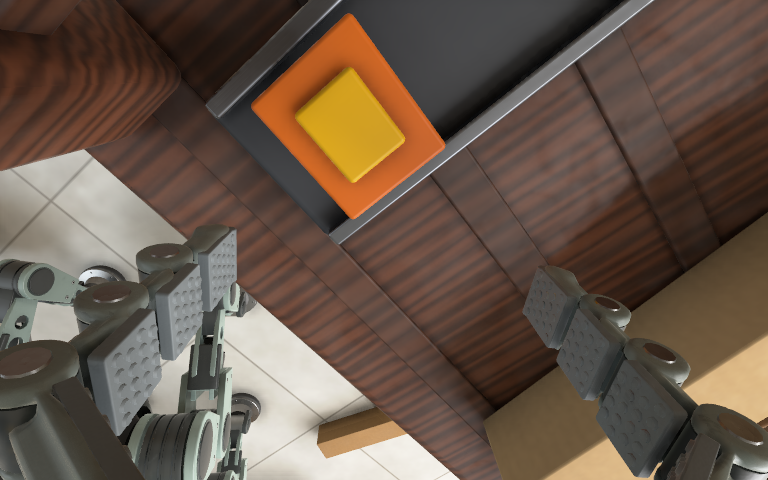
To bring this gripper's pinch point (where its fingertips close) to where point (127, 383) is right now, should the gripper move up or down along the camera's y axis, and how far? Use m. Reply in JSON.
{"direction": "down", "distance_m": 0.019}

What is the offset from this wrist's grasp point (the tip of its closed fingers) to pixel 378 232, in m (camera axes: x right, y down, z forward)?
(-0.005, -0.018, 0.117)

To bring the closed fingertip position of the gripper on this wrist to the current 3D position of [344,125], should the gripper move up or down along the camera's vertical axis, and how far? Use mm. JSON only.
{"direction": "up", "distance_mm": 55}

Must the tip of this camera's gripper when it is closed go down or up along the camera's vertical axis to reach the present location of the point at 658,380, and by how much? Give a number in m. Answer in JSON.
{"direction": "down", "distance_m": 0.023}

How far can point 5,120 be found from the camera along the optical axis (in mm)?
120

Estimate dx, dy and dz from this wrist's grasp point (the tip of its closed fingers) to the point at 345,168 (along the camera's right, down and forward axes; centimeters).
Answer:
(-1.7, -4.0, -0.2)

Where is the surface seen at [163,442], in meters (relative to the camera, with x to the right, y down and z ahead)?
(-0.258, 0.237, 0.442)

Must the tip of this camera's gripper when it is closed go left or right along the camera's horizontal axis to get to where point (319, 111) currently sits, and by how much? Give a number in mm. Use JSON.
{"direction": "left", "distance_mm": 25}

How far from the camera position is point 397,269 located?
0.914 feet

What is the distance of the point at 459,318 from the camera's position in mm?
299

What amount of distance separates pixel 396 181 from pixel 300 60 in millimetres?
57

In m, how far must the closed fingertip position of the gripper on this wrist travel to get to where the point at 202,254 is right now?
0.07

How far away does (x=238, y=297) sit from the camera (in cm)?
72.1

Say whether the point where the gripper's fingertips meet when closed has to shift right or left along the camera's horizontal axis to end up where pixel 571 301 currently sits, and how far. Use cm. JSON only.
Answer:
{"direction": "right", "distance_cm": 6.2}

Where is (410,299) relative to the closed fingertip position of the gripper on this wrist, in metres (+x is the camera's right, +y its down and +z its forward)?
(0.019, 0.033, 0.140)

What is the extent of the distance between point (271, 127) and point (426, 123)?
59 millimetres

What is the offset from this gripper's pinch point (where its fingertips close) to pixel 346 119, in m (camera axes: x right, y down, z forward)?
(-0.015, -0.057, -0.009)

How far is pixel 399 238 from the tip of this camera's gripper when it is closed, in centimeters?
12.1

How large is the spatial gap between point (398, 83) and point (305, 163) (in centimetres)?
4.7

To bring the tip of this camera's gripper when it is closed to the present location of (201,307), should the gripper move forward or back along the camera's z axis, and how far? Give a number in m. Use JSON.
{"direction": "back", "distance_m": 0.033}
